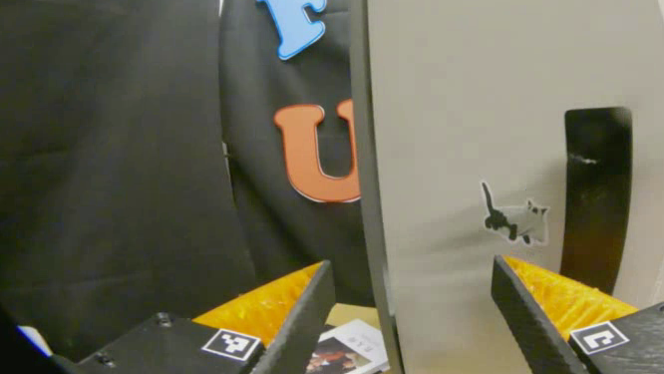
Point (x=343, y=90) or point (x=303, y=348), farther from camera?

point (x=343, y=90)

depth of point (x=295, y=25)
Report lengths in cm. No need to be exact.

~80cm

Check which of point (x=224, y=164) and point (x=177, y=154) is farther from the camera.

point (x=224, y=164)

In the actual world, point (x=275, y=8) is how far from point (x=229, y=139)? Report lengths in cm. No need to be exact.

~46cm

Depth reading at point (x=275, y=8)? Report lengths in cm. No need to be exact.

~80cm

Where along the depth axis is point (x=229, y=139), counting from the camera? Report lengths in cm. No need to be exact.

~94cm

